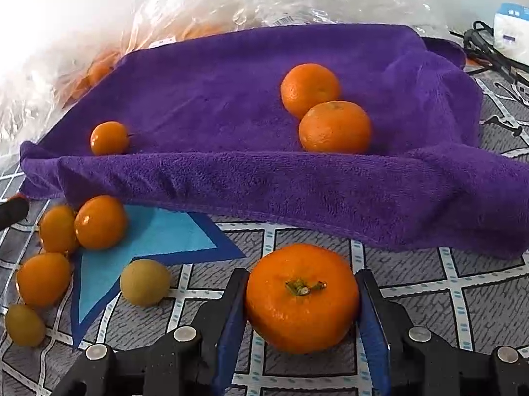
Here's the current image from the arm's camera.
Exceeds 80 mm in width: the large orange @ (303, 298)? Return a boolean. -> false
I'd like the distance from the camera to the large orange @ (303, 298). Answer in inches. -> 3.6 in
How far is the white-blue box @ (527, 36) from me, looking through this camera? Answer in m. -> 0.239 m
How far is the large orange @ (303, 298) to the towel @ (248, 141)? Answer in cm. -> 13.3 cm
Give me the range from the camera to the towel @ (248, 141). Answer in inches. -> 7.8 in
